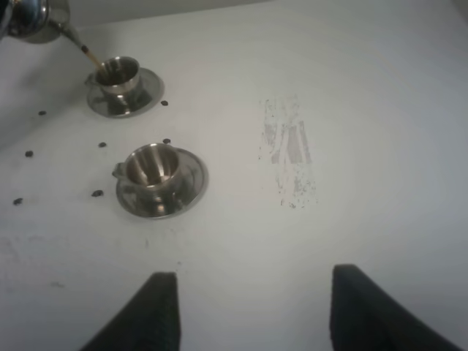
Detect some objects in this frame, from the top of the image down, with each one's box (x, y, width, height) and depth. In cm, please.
- metal cup: [87, 57, 57, 52], 55.3 cm
- metal saucer: [87, 68, 77, 50], 56.7 cm
- metal cup: [113, 143, 70, 62], 46.2 cm
- metal saucer: [116, 148, 92, 71], 46.2 cm

